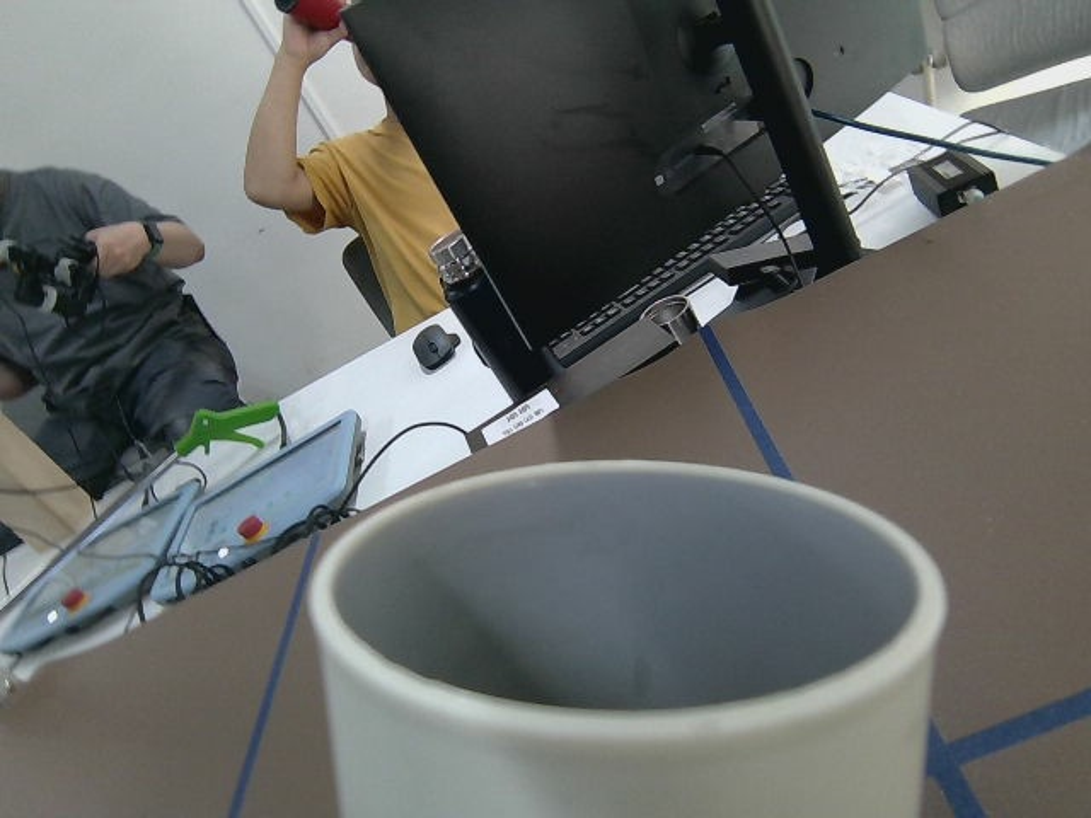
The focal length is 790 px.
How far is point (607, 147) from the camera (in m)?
0.677
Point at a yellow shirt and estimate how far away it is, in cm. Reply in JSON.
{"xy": [372, 186], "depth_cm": 160.4}
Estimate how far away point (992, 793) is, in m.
0.298
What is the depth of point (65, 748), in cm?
66.6
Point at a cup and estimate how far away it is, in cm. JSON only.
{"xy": [619, 638], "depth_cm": 14.7}
